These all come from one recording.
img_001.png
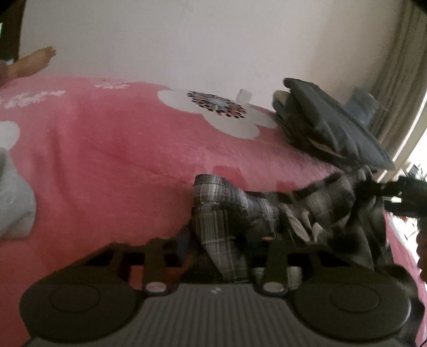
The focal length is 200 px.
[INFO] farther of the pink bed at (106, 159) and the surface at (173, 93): the surface at (173, 93)
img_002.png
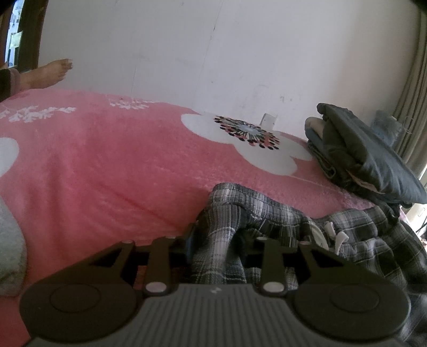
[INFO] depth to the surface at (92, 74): 95 centimeters
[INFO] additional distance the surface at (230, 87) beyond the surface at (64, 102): 72 centimeters
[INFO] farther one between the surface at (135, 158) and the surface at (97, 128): the surface at (97, 128)
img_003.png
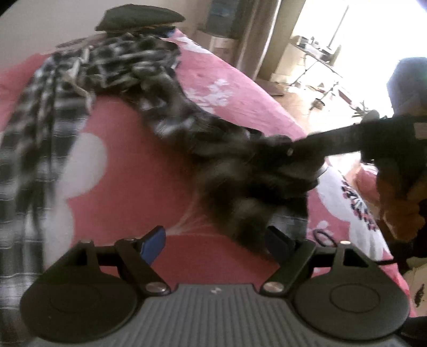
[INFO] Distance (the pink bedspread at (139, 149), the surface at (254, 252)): 18 centimeters
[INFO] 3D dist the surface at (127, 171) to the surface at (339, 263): 22 centimeters
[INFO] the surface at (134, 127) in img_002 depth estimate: 28 centimeters
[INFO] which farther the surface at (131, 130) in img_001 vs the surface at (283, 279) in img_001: the surface at (131, 130) in img_001
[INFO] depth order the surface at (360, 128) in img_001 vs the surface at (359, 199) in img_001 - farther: the surface at (360, 128) in img_001
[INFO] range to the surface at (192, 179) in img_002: 21 centimeters
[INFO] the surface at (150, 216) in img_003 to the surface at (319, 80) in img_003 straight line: 244 centimeters
